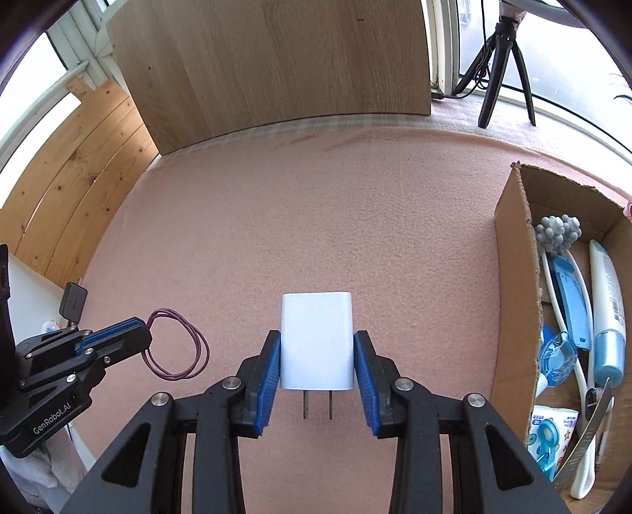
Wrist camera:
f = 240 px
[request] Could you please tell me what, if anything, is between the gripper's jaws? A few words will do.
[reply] A white plug-in charger
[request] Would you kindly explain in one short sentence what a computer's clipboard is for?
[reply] It temporarily holds copied or cut data so that it can be pasted elsewhere.
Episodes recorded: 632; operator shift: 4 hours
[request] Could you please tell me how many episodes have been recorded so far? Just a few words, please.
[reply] 632 episodes
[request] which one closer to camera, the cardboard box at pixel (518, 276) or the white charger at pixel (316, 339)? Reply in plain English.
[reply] The nearer one is the white charger.
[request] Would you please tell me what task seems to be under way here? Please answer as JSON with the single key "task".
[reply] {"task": "picking up or moving a white charger with the gripper"}
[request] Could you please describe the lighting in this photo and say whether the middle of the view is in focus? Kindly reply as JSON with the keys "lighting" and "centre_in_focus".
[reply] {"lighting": "bright daylight", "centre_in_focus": true}
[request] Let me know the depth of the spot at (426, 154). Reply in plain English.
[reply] It's about 22.9cm away.
